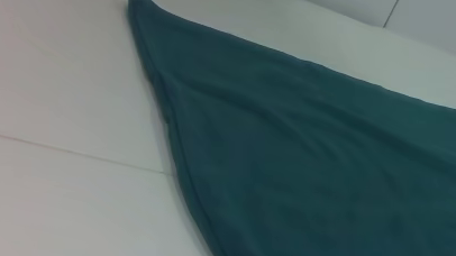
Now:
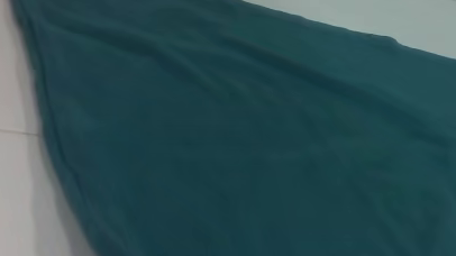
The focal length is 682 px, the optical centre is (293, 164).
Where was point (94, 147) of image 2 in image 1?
[219, 190]
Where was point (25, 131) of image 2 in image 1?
[163, 172]
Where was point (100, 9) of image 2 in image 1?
[212, 70]
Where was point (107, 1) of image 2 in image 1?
[217, 63]
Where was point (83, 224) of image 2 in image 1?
[216, 253]
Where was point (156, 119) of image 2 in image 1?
[266, 170]
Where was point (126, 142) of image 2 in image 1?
[243, 187]
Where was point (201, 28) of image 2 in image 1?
[296, 92]
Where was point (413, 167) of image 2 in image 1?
out of view
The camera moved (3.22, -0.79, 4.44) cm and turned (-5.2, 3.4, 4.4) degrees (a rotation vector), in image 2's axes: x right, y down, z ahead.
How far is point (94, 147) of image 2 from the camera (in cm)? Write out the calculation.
Match in image 1: (219, 190)
Lens distortion: small
Without the rotation = (219, 190) rotated by (5.2, -3.4, -4.4) degrees = (178, 135)
Disparity in x = 178 - 94 = 84 px
Pixels from centre = 178 - 293 = -115 px
Depth = (focal length * move right - pixels from centre * move ahead) / disparity = (682 * 3.22 - (-115) * 4.44) / 84 = (2196.04 - (-510.6)) / 84 = 2706.64 / 84 = 32.2 cm
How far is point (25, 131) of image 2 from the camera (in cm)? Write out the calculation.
Match in image 1: (163, 172)
Lens distortion: small
Without the rotation = (163, 172) rotated by (5.2, -3.4, -4.4) degrees = (119, 121)
Disparity in x = 119 - 25 = 94 px
Pixels from centre = 119 - 293 = -174 px
Depth = (focal length * move right - pixels from centre * move ahead) / disparity = (682 * 3.22 - (-174) * 4.44) / 94 = (2196.04 - (-772.56)) / 94 = 2968.6 / 94 = 31.6 cm
